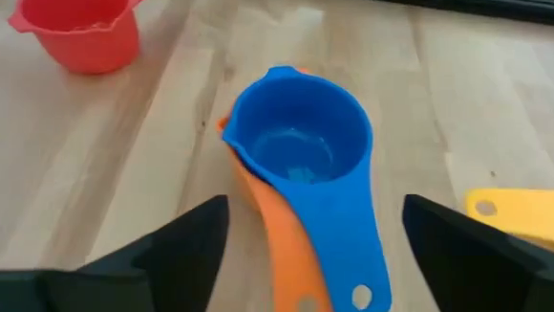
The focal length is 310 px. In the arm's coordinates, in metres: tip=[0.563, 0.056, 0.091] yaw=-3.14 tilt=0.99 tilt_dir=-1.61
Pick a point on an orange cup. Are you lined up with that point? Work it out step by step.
Orange cup: pixel (304, 308)
Spot straight below the gripper: (301, 245)
Gap right in the image ~ 0.002 m
Gap up in the image ~ -0.025 m
Image right, in the arm's axes = (cos(yaw), sin(yaw)) = (cos(-3.14), sin(-3.14)) = (-1.000, -0.002)
Image up, in the arm's axes = (-sin(yaw), cos(yaw)) = (0.002, -1.000)
Move = gap right * image right + gap up * image up = 0.002 * (-1.000, -0.002) + (-0.025) * (0.002, -1.000) = (-0.002, 0.025) m
Target = tip + move = (0.563, 0.056) + (-0.002, 0.025) = (0.561, 0.081) m
Length of the move = sqrt((-0.002)**2 + 0.025**2) = 0.025 m
Lined up (within 0.02 m)? 0.025 >= 0.02, so no
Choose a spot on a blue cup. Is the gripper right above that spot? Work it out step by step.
Blue cup: pixel (297, 133)
Spot straight below the gripper: (301, 245)
Gap right in the image ~ 0.003 m
Gap up in the image ~ 0.090 m
Image right, in the arm's axes = (cos(yaw), sin(yaw)) = (cos(-3.14), sin(-3.14)) = (-1.000, -0.002)
Image up, in the arm's axes = (-sin(yaw), cos(yaw)) = (0.002, -1.000)
Move = gap right * image right + gap up * image up = 0.003 * (-1.000, -0.002) + 0.090 * (0.002, -1.000) = (-0.003, -0.090) m
Target = tip + move = (0.563, 0.056) + (-0.003, -0.090) = (0.560, -0.034) m
Length of the move = sqrt((-0.003)**2 + (-0.090)**2) = 0.090 m
Lined up (within 0.02 m)? 0.090 >= 0.02, so no
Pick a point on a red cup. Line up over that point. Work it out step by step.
Red cup: pixel (74, 11)
Spot straight below the gripper: (301, 245)
Gap right in the image ~ -0.180 m
Gap up in the image ~ 0.189 m
Image right, in the arm's axes = (cos(yaw), sin(yaw)) = (cos(-3.14), sin(-3.14)) = (-1.000, -0.002)
Image up, in the arm's axes = (-sin(yaw), cos(yaw)) = (0.002, -1.000)
Move = gap right * image right + gap up * image up = -0.180 * (-1.000, -0.002) + 0.189 * (0.002, -1.000) = (0.180, -0.189) m
Target = tip + move = (0.563, 0.056) + (0.180, -0.189) = (0.743, -0.133) m
Length of the move = sqrt(0.180**2 + (-0.189)**2) = 0.261 m
Lined up already (within 0.02 m)? 0.261 >= 0.02, so no
